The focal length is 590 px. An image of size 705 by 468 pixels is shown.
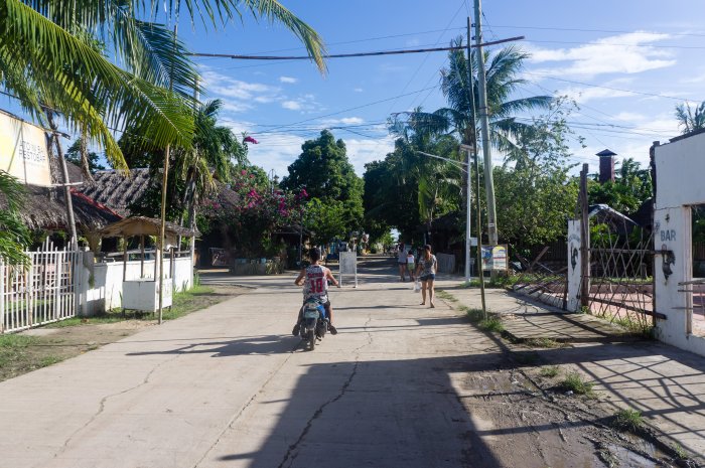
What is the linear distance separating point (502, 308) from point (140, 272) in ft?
31.8

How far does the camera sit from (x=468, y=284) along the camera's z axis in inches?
893

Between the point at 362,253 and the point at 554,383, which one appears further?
the point at 362,253

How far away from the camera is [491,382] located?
7387 mm

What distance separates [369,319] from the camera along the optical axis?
1312cm

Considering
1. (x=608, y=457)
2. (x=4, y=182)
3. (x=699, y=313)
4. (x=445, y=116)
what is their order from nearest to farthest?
(x=608, y=457), (x=4, y=182), (x=699, y=313), (x=445, y=116)

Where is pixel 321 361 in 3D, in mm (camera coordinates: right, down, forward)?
(-447, 1862, 8648)

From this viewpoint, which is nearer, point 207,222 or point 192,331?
point 192,331

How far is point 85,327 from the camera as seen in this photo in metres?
12.0

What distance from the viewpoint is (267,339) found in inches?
413

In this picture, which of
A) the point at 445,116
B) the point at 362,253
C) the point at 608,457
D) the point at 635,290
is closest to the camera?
the point at 608,457

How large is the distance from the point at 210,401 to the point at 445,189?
29.1m

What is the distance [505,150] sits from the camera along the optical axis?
27438 mm

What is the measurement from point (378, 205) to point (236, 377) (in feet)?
132

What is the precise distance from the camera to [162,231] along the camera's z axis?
1254 centimetres

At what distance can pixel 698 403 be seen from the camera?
6227 millimetres

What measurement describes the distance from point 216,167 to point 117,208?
20.3 feet

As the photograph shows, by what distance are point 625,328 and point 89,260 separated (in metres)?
11.2

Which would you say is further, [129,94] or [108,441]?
[129,94]

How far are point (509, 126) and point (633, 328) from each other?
18315 mm

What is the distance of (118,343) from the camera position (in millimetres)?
10242

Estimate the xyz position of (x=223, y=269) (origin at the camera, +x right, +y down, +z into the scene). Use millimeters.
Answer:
(-8435, 2297, 38719)

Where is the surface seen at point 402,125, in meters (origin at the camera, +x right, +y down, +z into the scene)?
(2.85, -6.23, 34.00)
